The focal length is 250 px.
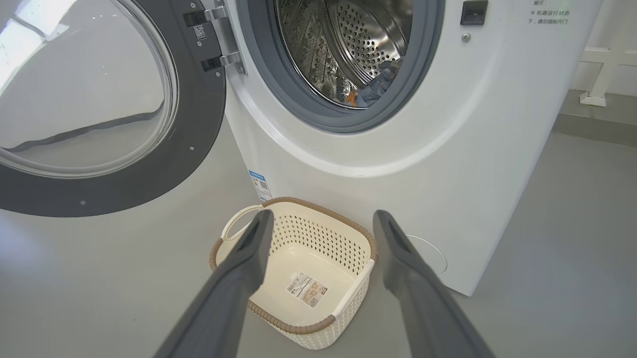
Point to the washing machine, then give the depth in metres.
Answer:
[398, 161], 0.364 metres

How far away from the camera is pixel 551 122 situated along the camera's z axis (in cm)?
22.1

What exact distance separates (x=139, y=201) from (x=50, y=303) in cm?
42.4

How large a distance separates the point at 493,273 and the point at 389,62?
47.9 cm

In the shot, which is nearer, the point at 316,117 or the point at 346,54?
the point at 316,117

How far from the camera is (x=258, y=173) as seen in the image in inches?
24.35

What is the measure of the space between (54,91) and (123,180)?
0.157 meters

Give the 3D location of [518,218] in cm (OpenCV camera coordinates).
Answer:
(43.4, 8.6, 53.2)

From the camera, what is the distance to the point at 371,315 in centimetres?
42.8

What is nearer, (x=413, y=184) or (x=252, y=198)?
(x=413, y=184)

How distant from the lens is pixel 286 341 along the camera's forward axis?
1.376ft

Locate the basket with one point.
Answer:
(290,328)

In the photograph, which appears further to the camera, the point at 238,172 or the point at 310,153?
the point at 238,172

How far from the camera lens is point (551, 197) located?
1.838ft

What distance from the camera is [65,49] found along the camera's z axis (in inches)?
12.02

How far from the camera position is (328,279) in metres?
0.499

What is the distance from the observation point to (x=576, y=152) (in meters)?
0.665

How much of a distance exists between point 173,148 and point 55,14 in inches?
9.02

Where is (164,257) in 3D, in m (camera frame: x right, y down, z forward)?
(-0.389, 0.199, 0.621)
